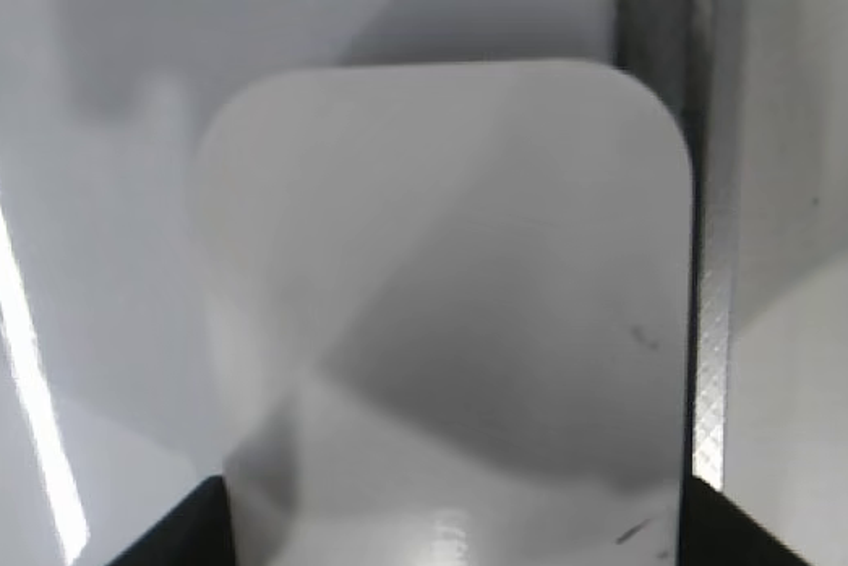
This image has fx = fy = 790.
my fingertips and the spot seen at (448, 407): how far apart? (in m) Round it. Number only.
0.03
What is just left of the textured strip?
a pale object with rounded corners
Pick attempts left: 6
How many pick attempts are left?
6 attempts
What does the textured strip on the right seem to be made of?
It seems to be made of metal.
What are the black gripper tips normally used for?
gripping and holding things
